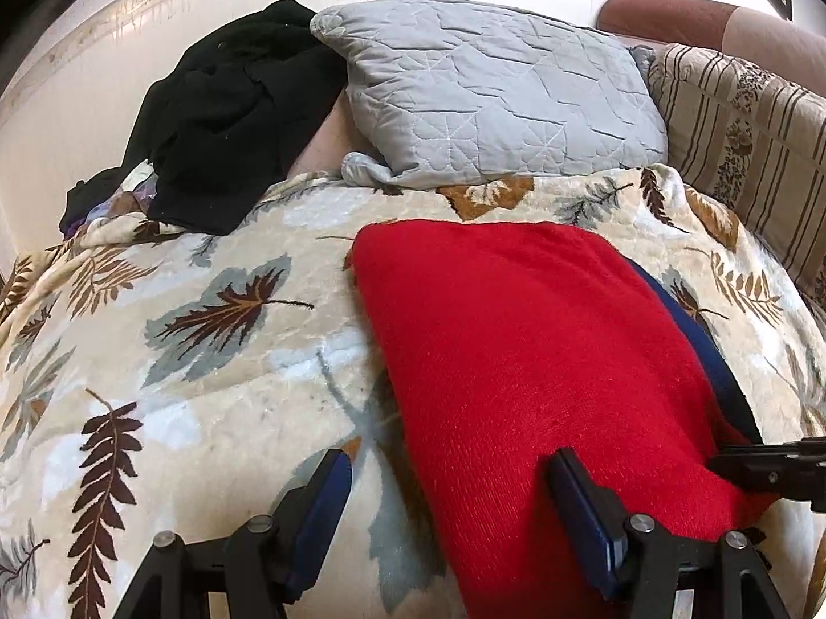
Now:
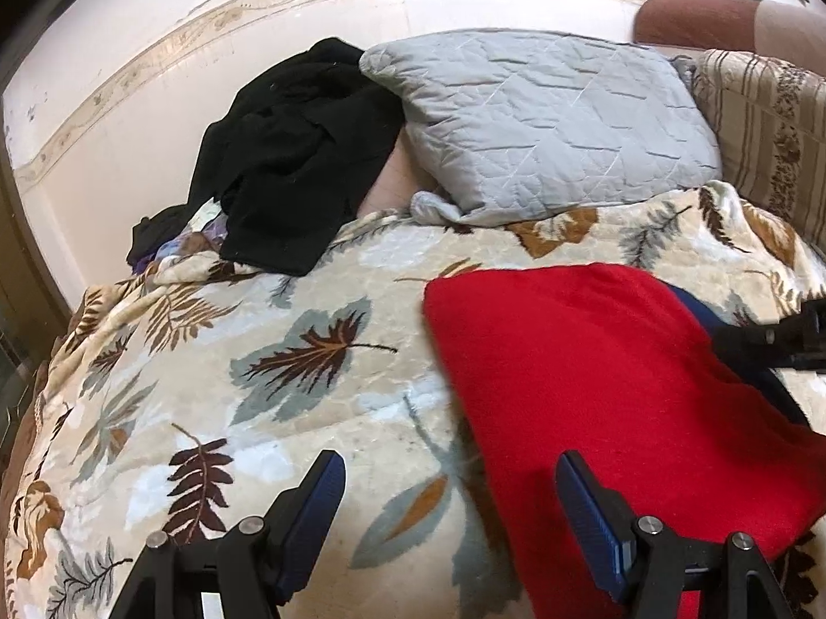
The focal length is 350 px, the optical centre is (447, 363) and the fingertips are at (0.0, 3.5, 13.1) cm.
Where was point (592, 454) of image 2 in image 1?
[529, 421]
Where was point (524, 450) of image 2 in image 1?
[457, 414]
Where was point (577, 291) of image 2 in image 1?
[522, 248]
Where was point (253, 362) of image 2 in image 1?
[168, 322]
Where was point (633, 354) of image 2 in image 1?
[577, 317]
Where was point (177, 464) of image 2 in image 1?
[89, 432]
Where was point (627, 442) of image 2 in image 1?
[568, 411]
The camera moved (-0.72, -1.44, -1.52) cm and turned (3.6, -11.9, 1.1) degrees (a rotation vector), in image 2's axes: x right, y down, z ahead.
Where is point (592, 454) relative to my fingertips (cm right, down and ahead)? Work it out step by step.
In image 1: (529, 421)
Lens distortion: too large to triangulate
Depth by eye ≈ 13.6 cm
Right of the camera ≈ 6.1 cm
Down from the camera ≈ 3.9 cm
Offset = (right, down, depth) - fingertips = (6.1, 3.9, 13.6) - (0.0, 3.5, 13.1) = (6.1, 0.4, 0.5) cm
If I closed now, would that point be between the fingertips? no
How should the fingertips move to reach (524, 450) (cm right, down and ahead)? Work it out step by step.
In image 1: (457, 414)
Lens distortion: too large to triangulate
Depth by eye ≈ 14.9 cm
Right of the camera ≈ 3.4 cm
Down from the camera ≈ 3.9 cm
Offset = (right, down, depth) - fingertips = (3.4, 3.9, 14.9) - (0.0, 3.5, 13.1) = (3.4, 0.4, 1.8) cm
If I closed now, would that point be between the fingertips? no
